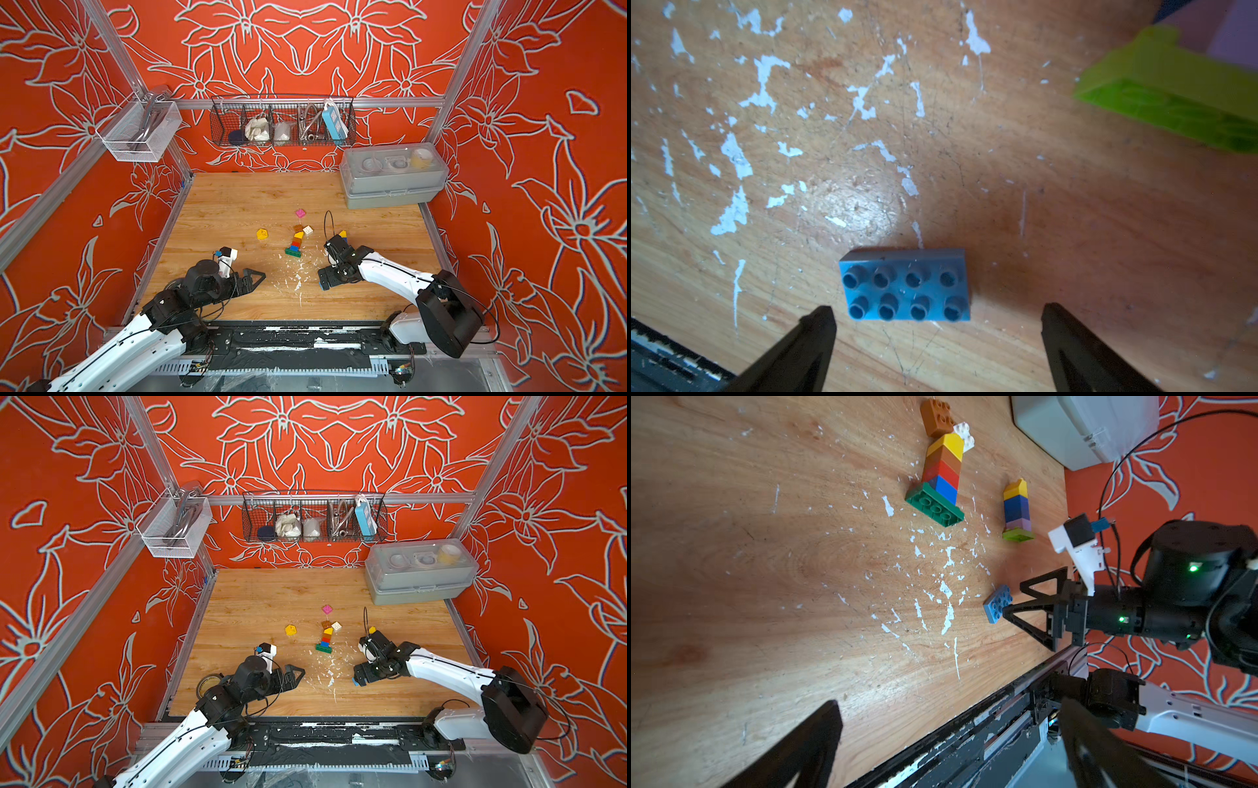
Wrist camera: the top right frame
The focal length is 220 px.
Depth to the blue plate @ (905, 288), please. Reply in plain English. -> The photo places the blue plate @ (905, 288) at a depth of 0.108 metres.
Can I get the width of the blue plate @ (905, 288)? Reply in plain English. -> Width-wise, the blue plate @ (905, 288) comes in at 0.034 metres.
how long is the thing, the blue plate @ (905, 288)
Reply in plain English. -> The maximum extent of the blue plate @ (905, 288) is roughly 0.062 metres.
